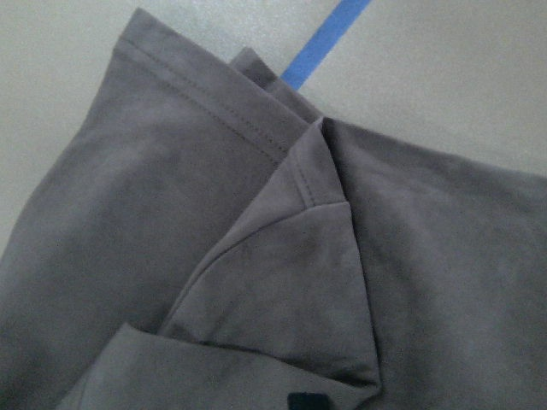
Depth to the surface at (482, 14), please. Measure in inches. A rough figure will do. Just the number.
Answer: 6
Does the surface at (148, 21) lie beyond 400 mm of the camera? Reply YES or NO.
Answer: NO
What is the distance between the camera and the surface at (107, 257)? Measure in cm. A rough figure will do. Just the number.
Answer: 17
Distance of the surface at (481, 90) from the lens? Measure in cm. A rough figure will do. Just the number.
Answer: 16
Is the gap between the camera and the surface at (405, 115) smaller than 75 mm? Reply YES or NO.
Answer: NO
